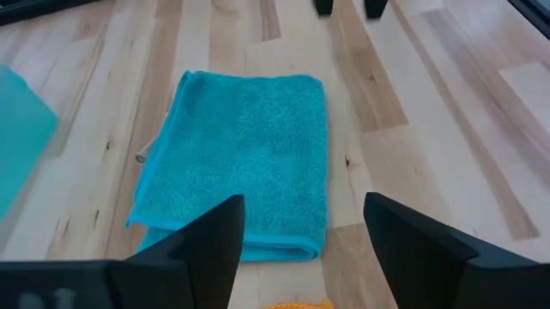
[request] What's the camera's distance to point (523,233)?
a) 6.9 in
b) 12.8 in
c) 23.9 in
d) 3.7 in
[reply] a) 6.9 in
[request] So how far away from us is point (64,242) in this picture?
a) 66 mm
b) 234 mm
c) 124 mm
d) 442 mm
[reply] b) 234 mm
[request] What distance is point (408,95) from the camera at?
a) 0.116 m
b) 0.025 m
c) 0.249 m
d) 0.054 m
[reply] c) 0.249 m
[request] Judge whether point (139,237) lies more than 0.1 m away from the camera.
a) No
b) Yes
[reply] b) Yes
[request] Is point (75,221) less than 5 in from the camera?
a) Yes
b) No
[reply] b) No
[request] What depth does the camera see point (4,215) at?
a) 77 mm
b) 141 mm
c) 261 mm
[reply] c) 261 mm
